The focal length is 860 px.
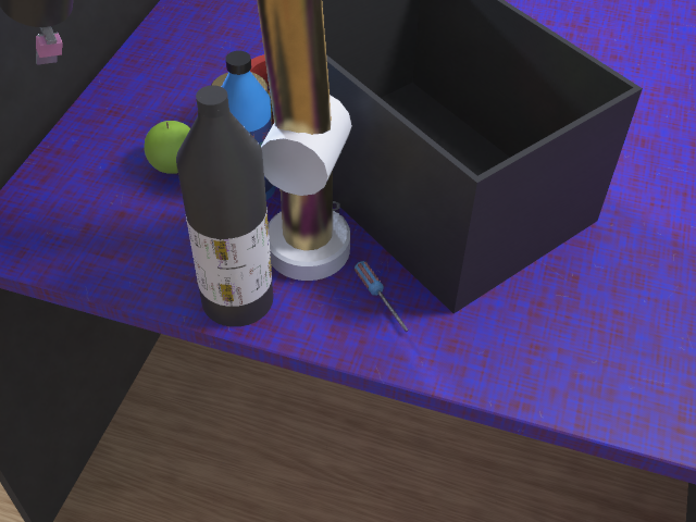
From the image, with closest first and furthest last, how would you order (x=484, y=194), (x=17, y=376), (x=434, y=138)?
1. (x=484, y=194)
2. (x=434, y=138)
3. (x=17, y=376)

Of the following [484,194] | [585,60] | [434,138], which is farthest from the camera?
[434,138]

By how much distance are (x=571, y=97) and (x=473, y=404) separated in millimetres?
405

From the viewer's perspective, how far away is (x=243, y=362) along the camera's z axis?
6.885 feet

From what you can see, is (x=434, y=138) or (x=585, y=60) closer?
(x=585, y=60)

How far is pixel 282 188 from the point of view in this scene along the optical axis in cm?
97.6

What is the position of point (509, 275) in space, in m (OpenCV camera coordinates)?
(0.203, 0.018, 1.084)

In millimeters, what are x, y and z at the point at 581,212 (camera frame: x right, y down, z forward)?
(298, -62, 1104)

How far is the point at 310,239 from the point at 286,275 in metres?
0.060

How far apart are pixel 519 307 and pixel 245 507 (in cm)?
102.1

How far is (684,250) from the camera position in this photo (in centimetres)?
112.4

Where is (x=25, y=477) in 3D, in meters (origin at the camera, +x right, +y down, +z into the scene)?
(-0.621, 0.418, 1.665)

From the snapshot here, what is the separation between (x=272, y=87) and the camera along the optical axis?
897 millimetres

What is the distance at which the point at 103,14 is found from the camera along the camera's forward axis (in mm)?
1528

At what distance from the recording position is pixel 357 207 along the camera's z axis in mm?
1125

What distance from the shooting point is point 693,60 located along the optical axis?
1.397 meters

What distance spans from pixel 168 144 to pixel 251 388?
1.009 meters

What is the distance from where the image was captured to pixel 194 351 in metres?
2.117

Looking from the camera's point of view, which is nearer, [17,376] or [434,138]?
[434,138]

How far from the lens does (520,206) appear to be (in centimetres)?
98.0

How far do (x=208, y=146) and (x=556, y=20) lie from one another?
84.7 centimetres

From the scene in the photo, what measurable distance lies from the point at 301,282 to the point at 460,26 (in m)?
0.423
